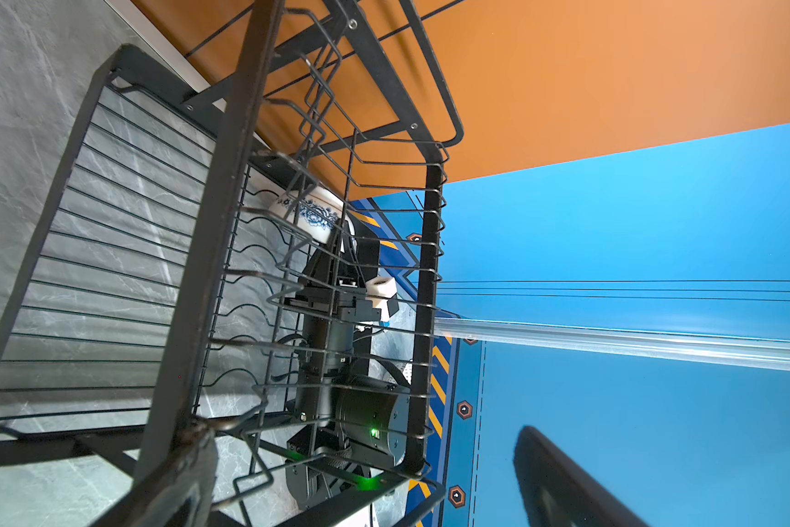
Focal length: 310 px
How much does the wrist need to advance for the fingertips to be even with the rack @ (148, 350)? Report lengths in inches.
7.1 inches

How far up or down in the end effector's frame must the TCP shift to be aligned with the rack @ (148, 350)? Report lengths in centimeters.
Down by 11.5 centimeters

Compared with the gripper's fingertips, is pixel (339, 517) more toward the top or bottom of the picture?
Bottom

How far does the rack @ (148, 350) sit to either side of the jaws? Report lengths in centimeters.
Left by 21.4 centimeters

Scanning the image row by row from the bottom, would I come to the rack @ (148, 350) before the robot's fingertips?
No

